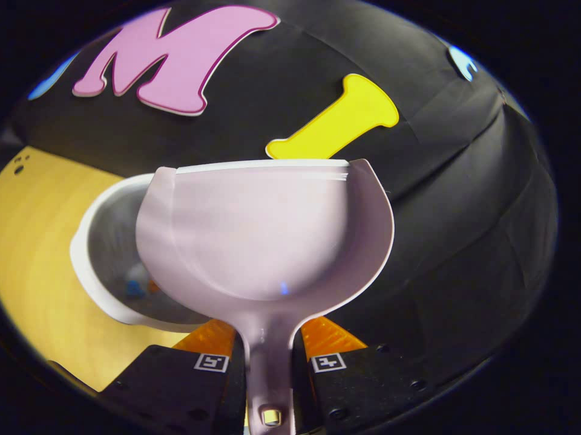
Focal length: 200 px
distance camera the pale dustpan at pixel (262, 241)
(a) 6 in
(b) 13 in
(c) 59 in
(d) 28 in
(a) 6 in
Who is nearer to the camera, pixel (319, 306) or pixel (186, 242)?
(a) pixel (186, 242)
(b) pixel (319, 306)
(b) pixel (319, 306)
Need depth of pixel (279, 293) from the camera.
(a) 35 in
(b) 19 in
(c) 10 in
(d) 6 in
(d) 6 in
I need to know which is nearer the camera, pixel (236, 80) or pixel (226, 140).
(a) pixel (226, 140)
(b) pixel (236, 80)
(b) pixel (236, 80)
Depth-wise, pixel (247, 142) or pixel (375, 197): which comes first?
(a) pixel (247, 142)
(b) pixel (375, 197)
(b) pixel (375, 197)
Determine the distance from the pale dustpan at pixel (262, 241) to pixel (226, 140).
(a) 10 in
(b) 15 in
(b) 15 in
